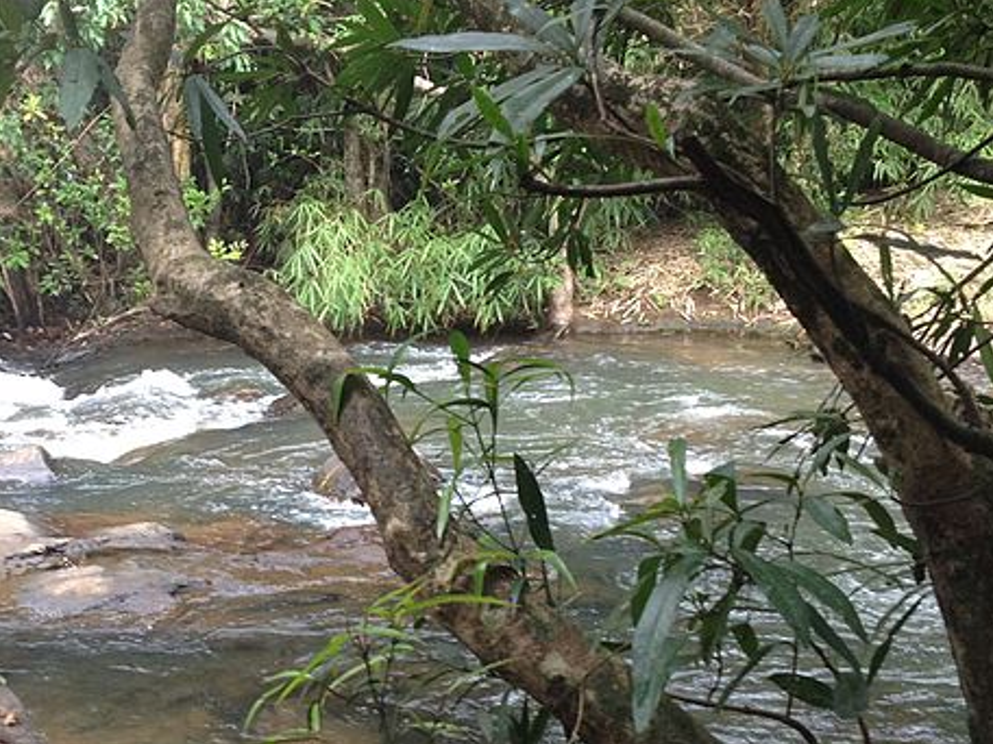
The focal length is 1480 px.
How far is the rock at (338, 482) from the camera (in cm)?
821.9
